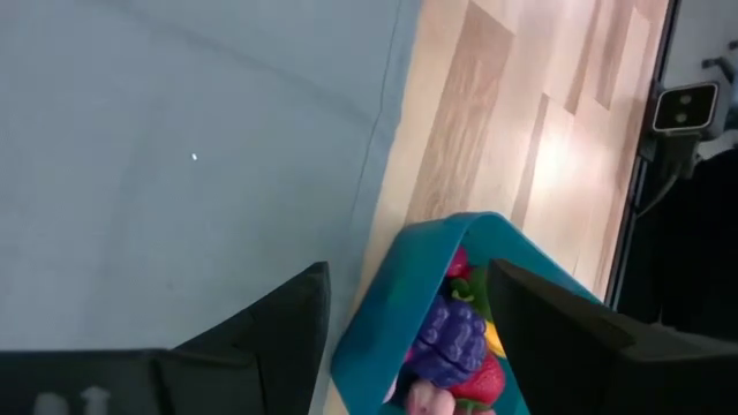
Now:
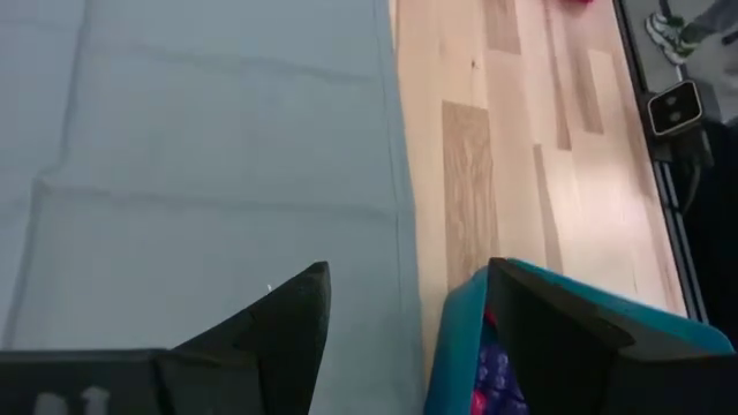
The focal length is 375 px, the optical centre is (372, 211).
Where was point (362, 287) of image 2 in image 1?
[312, 191]
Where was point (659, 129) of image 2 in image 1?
[658, 125]
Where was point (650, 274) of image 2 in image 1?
[590, 262]
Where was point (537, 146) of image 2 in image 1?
[546, 97]
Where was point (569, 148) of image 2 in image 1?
[573, 110]
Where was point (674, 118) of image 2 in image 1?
[679, 118]
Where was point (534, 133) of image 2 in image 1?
[548, 81]
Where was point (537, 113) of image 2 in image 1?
[560, 59]
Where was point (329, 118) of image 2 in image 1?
out of view
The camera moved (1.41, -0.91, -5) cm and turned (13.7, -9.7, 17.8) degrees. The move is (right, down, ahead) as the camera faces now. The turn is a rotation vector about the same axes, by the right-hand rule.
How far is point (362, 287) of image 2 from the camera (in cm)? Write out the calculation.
Match in image 1: (312, 191)
Lens distortion: small
Corrected for the turn = (312, 191) rotated by (-13.7, 9.7, -17.8) degrees = (385, 290)
Parallax in x = 385 - 362 = 23 px
Pixels from centre = 385 - 372 = 13 px
Depth = (focal length * move right - pixels from centre * move ahead) / parallax = (375 * 1.41 - 13 * (-5)) / 23 = (528.75 - (-65)) / 23 = 593.75 / 23 = 25.8 cm
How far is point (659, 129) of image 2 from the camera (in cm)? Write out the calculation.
Match in image 1: (658, 125)
Lens distortion: small
Corrected for the turn = (658, 125) rotated by (-13.7, 9.7, -17.8) degrees = (719, 109)
Parallax in x = 719 - 659 = 60 px
Pixels from centre = 719 - 372 = 347 px
Depth = (focal length * move right - pixels from centre * move ahead) / parallax = (375 * 1.41 - 347 * (-5)) / 60 = (528.75 - (-1735)) / 60 = 2263.75 / 60 = 37.7 cm
